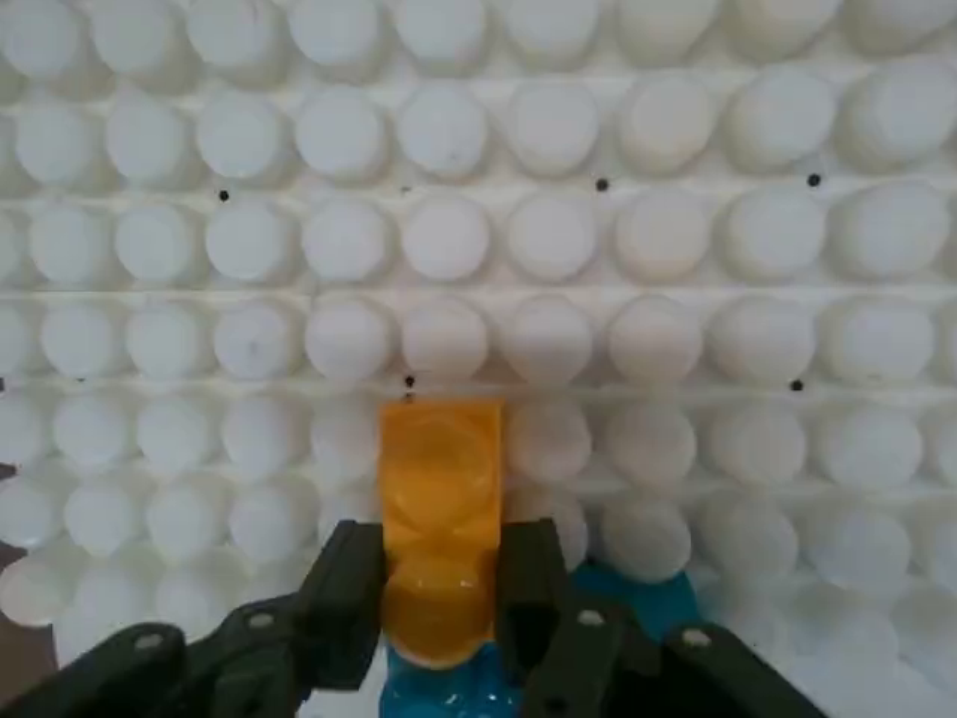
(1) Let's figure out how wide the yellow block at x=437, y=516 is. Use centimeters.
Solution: 2.6 cm.
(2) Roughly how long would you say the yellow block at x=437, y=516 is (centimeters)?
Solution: 5.8 cm.
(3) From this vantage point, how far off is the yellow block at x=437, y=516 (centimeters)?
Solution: 12.7 cm.
